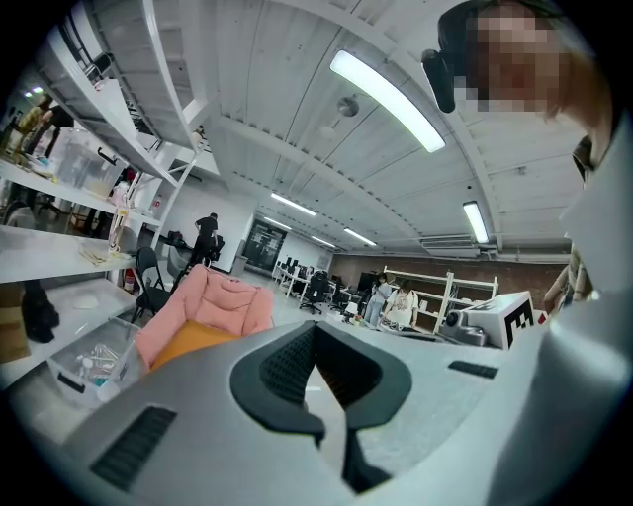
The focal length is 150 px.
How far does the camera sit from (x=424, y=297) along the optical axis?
3253 mm

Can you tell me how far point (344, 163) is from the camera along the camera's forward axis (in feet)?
7.23

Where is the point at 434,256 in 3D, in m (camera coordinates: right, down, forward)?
(3.369, 0.180, 3.510)

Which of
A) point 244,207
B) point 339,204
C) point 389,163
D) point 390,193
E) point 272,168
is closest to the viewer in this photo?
point 389,163

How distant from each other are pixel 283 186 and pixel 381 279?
325.7 cm

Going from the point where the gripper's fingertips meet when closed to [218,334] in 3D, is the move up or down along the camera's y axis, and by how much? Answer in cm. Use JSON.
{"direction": "down", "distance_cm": 45.0}

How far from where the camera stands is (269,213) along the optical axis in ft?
16.94

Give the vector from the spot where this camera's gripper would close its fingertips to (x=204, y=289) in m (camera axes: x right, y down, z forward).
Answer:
(-0.788, 0.225, 0.796)

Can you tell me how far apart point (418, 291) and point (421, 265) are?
79.3 cm

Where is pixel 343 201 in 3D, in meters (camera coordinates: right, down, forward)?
(0.698, -1.157, 3.387)

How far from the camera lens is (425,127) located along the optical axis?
34.38 inches

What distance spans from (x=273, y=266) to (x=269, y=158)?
3715mm

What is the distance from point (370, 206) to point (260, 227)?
154.74 inches

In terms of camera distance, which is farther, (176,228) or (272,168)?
(176,228)

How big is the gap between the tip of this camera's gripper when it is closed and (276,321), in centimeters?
294.2

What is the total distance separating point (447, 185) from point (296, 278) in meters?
4.28

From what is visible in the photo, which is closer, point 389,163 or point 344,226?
point 389,163

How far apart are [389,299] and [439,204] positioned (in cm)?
194.8

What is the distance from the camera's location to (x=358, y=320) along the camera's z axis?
2.54 m

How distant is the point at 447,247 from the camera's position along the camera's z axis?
2808mm

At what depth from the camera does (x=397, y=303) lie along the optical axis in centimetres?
230.5

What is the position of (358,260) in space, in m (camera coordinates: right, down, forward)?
(1.777, 0.415, 5.818)

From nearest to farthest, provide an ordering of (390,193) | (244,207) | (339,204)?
(390,193) < (339,204) < (244,207)

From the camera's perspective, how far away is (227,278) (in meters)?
1.04

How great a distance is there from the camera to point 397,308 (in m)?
2.27

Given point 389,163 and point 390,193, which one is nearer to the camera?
point 389,163

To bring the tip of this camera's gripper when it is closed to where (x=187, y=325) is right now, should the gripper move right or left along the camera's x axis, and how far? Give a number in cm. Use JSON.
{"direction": "left", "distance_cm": 75.8}
